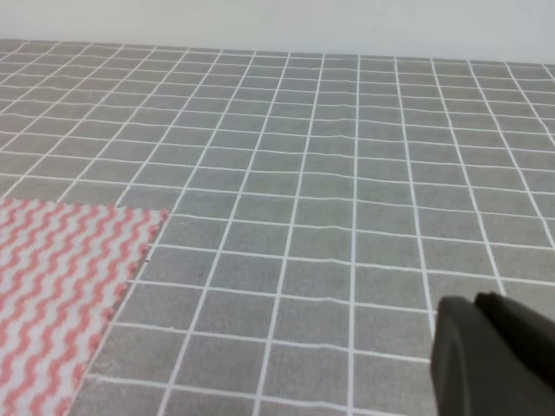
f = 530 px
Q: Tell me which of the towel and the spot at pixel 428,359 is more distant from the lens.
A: The towel
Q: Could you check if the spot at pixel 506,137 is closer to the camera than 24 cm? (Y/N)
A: N
